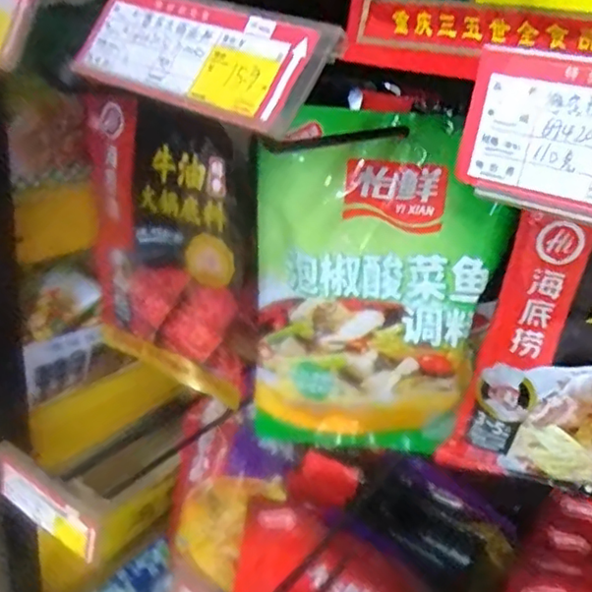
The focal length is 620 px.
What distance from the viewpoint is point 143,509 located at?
2.166ft

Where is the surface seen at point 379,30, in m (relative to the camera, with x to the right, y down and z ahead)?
(0.036, -0.114, 0.265)

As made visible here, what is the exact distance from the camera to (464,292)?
0.41 m

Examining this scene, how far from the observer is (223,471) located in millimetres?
642

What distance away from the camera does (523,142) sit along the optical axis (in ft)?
0.57

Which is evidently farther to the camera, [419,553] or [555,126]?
[419,553]

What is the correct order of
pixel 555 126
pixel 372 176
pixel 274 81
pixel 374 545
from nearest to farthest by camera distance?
pixel 555 126
pixel 274 81
pixel 372 176
pixel 374 545

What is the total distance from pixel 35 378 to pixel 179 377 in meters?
0.13

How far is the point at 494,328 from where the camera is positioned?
39.9 centimetres

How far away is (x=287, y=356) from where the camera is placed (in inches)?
18.19

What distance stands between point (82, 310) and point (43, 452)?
0.400ft

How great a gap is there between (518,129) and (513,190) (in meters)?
0.02

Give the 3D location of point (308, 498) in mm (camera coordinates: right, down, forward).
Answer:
(10, 157, 479)

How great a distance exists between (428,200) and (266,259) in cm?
12.0

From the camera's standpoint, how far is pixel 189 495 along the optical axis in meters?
0.65

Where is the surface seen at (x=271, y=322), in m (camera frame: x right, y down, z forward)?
(-0.018, 0.019, 0.457)

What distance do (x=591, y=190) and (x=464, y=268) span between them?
23.8 cm

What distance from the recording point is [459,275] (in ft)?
1.33

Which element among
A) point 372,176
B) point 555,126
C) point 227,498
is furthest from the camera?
point 227,498

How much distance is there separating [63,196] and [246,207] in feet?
0.64

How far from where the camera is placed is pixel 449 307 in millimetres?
412

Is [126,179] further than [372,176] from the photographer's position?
Yes

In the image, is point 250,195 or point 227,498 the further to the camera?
point 227,498
